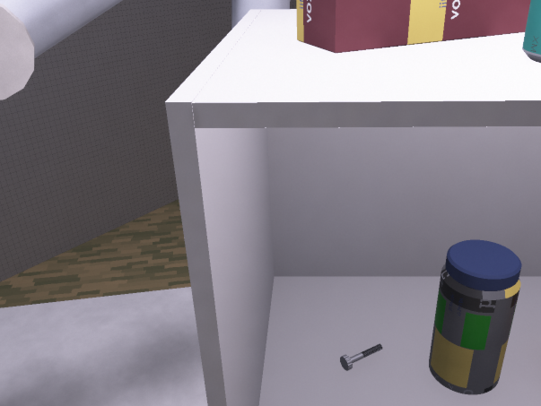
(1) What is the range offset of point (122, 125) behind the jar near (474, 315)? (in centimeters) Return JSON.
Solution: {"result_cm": 229.7}
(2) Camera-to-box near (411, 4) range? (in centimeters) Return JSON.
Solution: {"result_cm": 29.9}
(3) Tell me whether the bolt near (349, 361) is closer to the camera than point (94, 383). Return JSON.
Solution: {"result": true}
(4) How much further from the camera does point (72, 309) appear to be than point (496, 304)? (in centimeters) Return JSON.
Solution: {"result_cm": 70.5}
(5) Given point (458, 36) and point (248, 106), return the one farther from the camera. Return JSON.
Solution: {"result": "point (458, 36)"}
